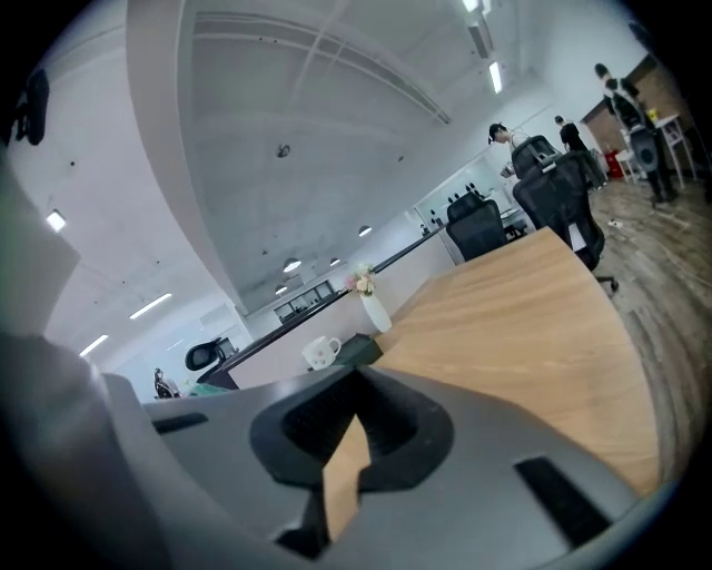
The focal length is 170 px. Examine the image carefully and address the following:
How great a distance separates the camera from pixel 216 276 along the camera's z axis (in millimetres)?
2199

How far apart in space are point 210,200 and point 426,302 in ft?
12.270

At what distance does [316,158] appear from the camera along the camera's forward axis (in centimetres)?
302.1

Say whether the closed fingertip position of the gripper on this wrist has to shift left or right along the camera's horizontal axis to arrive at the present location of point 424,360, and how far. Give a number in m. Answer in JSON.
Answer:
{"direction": "right", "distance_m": 0.187}

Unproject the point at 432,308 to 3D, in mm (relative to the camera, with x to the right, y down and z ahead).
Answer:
(320, 119, 661)

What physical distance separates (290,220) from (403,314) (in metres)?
4.542

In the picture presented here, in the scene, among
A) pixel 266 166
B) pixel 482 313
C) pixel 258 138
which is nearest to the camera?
pixel 482 313

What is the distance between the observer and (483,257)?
806mm

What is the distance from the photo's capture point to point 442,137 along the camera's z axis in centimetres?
358.0

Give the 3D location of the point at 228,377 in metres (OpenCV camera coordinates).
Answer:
(-0.437, 0.335, 0.448)

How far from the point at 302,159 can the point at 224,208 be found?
1.849m

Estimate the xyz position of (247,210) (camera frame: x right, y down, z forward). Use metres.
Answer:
(-2.386, -1.537, 3.176)

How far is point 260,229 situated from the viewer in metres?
3.963

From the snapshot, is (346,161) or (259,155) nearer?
(259,155)

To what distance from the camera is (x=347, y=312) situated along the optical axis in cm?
74.4

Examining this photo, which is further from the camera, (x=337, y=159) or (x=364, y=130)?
(x=337, y=159)

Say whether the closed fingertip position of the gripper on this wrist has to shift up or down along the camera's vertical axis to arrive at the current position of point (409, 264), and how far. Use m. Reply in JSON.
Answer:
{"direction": "up", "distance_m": 0.162}

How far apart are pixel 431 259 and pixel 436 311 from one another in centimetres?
75.3

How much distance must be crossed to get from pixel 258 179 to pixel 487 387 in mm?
3862

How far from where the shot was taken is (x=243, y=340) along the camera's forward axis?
425.9 centimetres

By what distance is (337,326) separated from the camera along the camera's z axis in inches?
27.71

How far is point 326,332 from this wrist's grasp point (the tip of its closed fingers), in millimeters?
600

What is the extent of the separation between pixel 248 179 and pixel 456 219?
3404 millimetres

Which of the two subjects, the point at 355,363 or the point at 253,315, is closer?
the point at 355,363

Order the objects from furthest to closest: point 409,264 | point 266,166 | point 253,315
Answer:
point 253,315
point 266,166
point 409,264

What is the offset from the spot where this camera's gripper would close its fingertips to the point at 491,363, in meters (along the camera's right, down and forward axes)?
(0.270, 0.108, 0.148)

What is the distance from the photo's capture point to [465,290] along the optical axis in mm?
619
